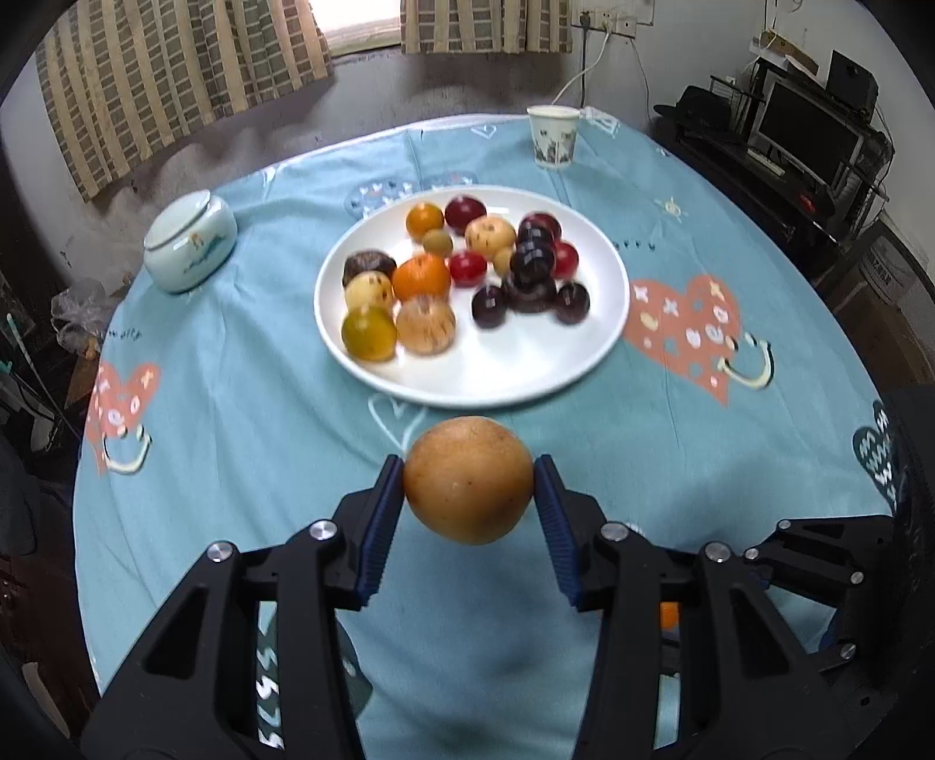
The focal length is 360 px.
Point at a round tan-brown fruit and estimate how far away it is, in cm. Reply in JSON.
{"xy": [468, 480], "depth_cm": 10.7}
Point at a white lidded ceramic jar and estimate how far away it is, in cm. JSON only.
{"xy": [189, 242], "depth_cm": 29.5}
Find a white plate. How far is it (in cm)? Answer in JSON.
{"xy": [525, 374], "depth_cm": 24.9}
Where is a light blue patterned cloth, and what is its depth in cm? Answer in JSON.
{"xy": [234, 409], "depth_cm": 24.6}
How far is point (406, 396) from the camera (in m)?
0.213
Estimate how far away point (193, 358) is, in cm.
27.6
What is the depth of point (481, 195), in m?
0.341
